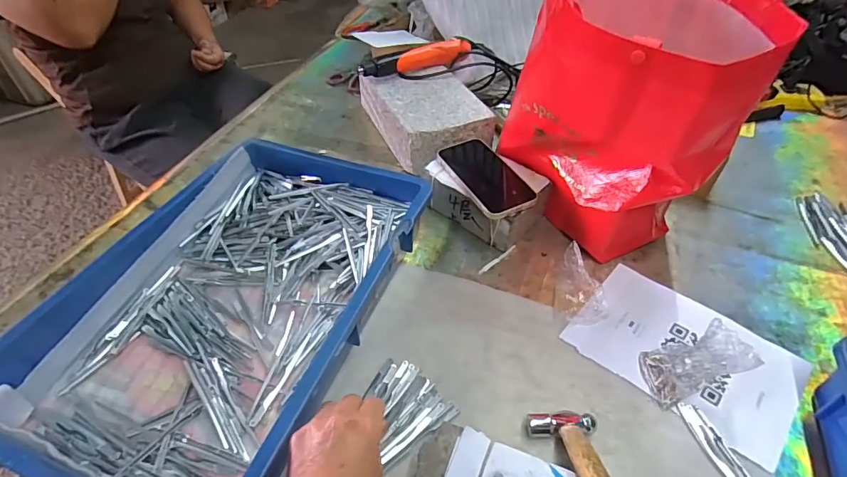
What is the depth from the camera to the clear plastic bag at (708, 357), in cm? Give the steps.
Opposite edges: (649, 392), (751, 345)
Physical size across the view ≈ 11.1 cm
Size in the image = √((751 − 649)² + (392 − 345)²) = 112 px
Focal length ≈ 440 px
Depth = focal length × physical size / size in the image = 440 × 11.1 / 112 = 43.6 cm
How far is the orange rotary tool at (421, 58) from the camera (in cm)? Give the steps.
Opposite edges: (357, 70), (471, 48)
Physical size across the view ≈ 19.8 cm
Size in the image = √((471 − 357)² + (70 − 48)²) = 116 px
Depth = focal length × physical size / size in the image = 440 × 19.8 / 116 = 75.1 cm
